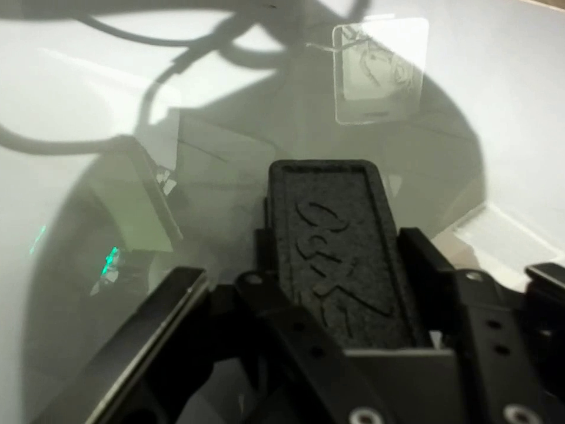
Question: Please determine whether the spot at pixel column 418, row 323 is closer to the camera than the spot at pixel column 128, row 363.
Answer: no

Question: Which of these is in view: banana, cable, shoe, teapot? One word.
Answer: Cable

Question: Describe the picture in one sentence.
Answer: A black gripper is around a dark rectangular block with raised lettering, above a shiny white surface with shadows and reflections on it.

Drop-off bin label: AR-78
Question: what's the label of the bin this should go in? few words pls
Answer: Bin AR-78

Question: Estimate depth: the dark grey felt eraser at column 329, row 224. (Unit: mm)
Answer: 166 mm

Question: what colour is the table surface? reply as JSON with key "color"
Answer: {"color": "white"}

